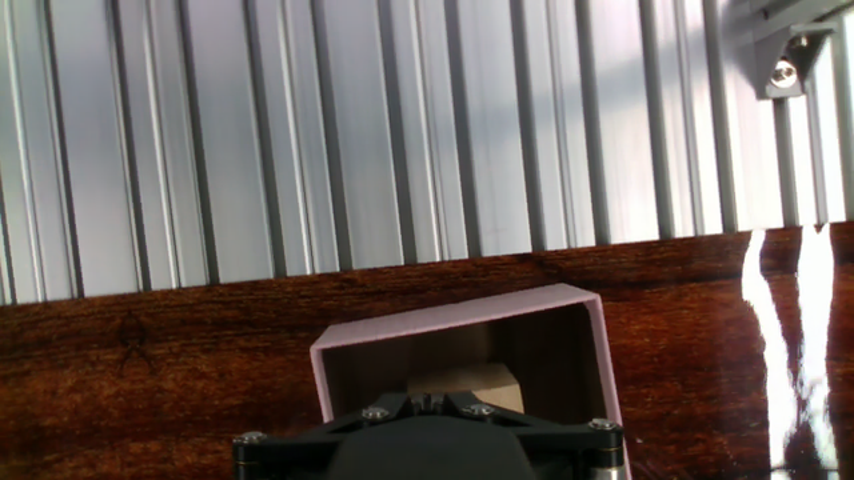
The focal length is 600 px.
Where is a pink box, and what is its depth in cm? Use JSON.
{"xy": [531, 328], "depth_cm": 37.3}
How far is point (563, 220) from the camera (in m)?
0.377
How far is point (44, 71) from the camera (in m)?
0.360
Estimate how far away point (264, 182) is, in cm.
36.8
